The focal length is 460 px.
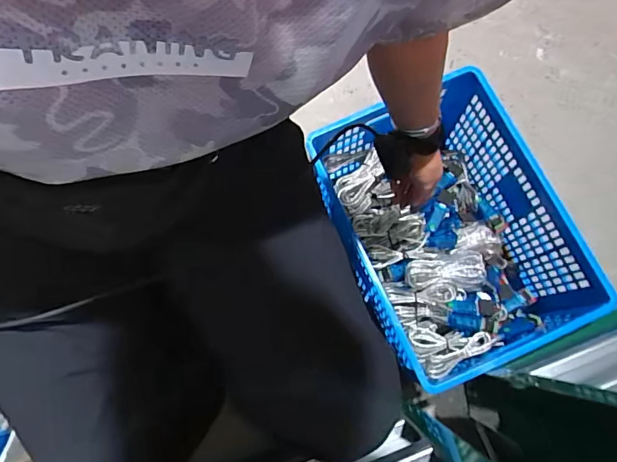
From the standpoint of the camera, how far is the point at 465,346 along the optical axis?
0.789 m

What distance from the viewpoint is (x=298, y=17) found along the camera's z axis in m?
0.251

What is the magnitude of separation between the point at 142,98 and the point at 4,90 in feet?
0.215

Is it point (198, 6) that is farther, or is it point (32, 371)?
point (32, 371)

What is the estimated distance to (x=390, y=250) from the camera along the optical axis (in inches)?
35.78

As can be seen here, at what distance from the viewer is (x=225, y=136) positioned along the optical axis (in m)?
0.306

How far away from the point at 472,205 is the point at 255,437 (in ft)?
2.251

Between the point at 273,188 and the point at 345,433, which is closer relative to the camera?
the point at 345,433

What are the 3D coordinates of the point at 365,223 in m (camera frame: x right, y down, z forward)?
(0.113, -0.015, 0.910)

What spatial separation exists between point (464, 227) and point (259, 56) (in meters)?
0.806

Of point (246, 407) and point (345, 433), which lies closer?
point (345, 433)

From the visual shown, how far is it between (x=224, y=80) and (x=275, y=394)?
376mm

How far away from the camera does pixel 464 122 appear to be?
3.216 feet

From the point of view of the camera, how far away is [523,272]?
0.983 metres

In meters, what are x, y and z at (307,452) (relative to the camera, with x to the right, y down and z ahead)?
(-0.001, 0.237, 0.488)

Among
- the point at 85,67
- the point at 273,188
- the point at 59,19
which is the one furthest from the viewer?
the point at 273,188

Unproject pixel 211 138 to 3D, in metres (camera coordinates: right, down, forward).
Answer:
(-0.064, -0.061, 0.301)

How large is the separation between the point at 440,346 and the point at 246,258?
1.518 ft

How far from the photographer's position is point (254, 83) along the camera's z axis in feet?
0.889

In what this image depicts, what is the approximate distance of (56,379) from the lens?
1.423ft

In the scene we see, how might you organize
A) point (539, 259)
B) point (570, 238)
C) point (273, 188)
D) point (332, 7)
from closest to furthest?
point (332, 7) < point (273, 188) < point (570, 238) < point (539, 259)

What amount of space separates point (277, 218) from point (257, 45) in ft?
0.960

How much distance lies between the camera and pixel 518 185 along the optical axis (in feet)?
2.933
